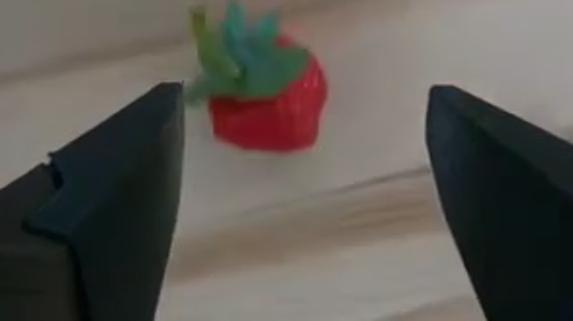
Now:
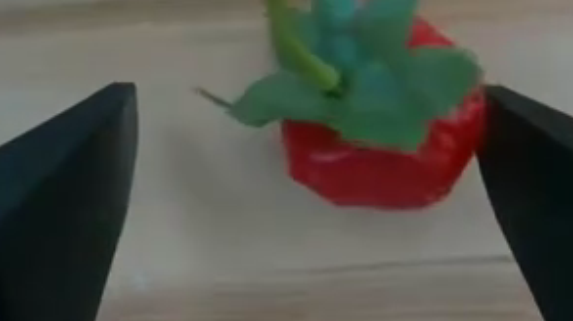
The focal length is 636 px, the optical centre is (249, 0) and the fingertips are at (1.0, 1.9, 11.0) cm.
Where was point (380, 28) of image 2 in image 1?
[260, 40]
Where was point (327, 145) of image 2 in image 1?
[235, 114]
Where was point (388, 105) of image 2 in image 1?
[268, 83]
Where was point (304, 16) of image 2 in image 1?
[217, 38]
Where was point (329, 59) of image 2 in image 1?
[234, 61]
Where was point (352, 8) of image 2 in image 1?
[244, 30]
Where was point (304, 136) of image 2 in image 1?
[221, 110]
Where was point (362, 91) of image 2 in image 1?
[253, 77]
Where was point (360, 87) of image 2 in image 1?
[252, 75]
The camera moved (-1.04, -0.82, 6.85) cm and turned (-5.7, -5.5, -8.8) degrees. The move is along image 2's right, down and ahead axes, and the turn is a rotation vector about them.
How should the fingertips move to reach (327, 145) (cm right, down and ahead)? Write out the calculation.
Same point in image 1: (235, 114)
Lens distortion: small
Without the rotation = (235, 114) rotated by (5.7, 5.5, 8.8) degrees = (283, 51)
Disparity in y = 51 - 145 = -94 px
Pixels from centre = 51 - 0 = 51 px
Depth = (focal length × move down - pixels from centre × move ahead) / disparity = (636 × (-0.82) - 51 × 6.85) / (-94) = (-521.52 - 349.35) / (-94) = -870.87 / (-94) = 9.3 cm
Right of the camera = (x - centre x) × depth / focal length = (327 - 249) × 9.3 / 636 = 1.1 cm
Down from the camera = (y - centre y) × depth / focal length = (145 - 0) × 9.3 / 636 = 2.1 cm
From the fingertips = (right, down, depth) - fingertips = (1.1, 2.1, 9.3) - (1.0, 1.9, 11.0) = (0.1, 0.2, -1.7) cm
Between the fingers? yes
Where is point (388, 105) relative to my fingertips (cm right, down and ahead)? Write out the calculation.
Same point in image 1: (268, 83)
Lens distortion: small
Without the rotation = (268, 83) rotated by (5.7, 5.5, 8.8) degrees = (321, 26)
Disparity in y = 26 - 105 = -79 px
Pixels from centre = 26 - 0 = 26 px
Depth = (focal length × move down - pixels from centre × move ahead) / disparity = (636 × (-0.82) - 26 × 6.85) / (-79) = (-521.52 - 178.1) / (-79) = -699.62 / (-79) = 8.9 cm
Right of the camera = (x - centre x) × depth / focal length = (388 - 249) × 8.9 / 636 = 1.9 cm
Down from the camera = (y - centre y) × depth / focal length = (105 - 0) × 8.9 / 636 = 1.5 cm
From the fingertips = (right, down, depth) - fingertips = (1.9, 1.5, 8.9) - (1.0, 1.9, 11.0) = (0.9, -0.4, -2.1) cm
Between the fingers? maybe
